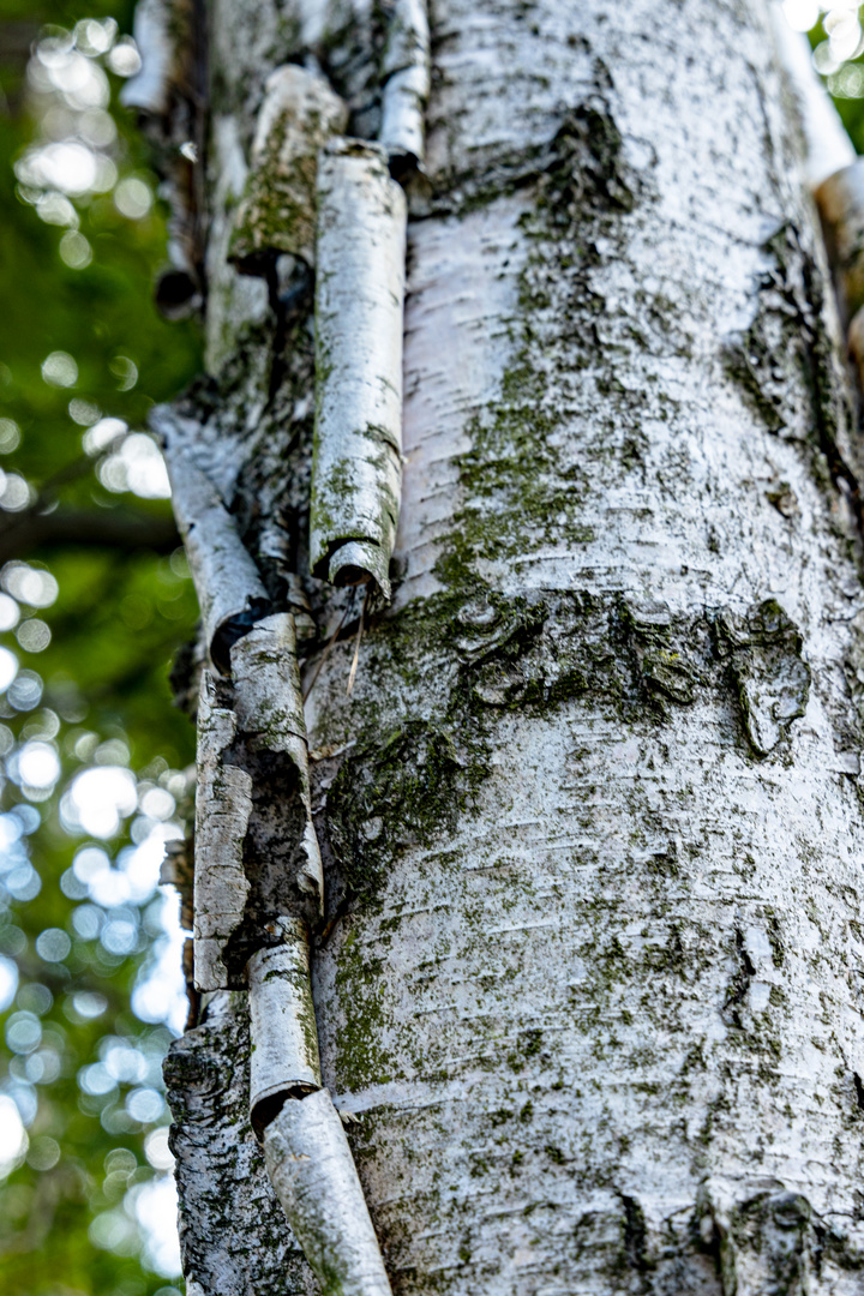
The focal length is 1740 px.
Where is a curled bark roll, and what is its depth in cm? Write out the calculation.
Position in the image: (358, 365)
Edge pixels: (354, 582), (361, 143)
Apparent span = sqrt((361 - 354)^2 + (582 - 143)^2) = 439 px
Physical span: about 19.7 cm
Distance from the camera = focal length * physical span / apparent span = 1740 * 19.7 / 439 = 78.1 cm
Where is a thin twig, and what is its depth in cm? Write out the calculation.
Position in the image: (358, 646)
Edge pixels: (347, 696), (369, 586)
Apparent span = sqrt((369 - 347)^2 + (696 - 586)^2) = 112 px
Physical span: about 4.8 cm
Distance from the camera = focal length * physical span / apparent span = 1740 * 4.8 / 112 = 74.6 cm
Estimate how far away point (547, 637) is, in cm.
72.0
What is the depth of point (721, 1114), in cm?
63.6
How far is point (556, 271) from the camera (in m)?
0.813
